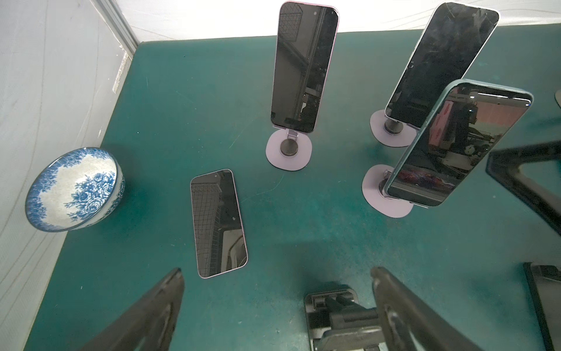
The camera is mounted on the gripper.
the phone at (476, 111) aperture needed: 7.6 cm.
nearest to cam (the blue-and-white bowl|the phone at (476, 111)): The phone.
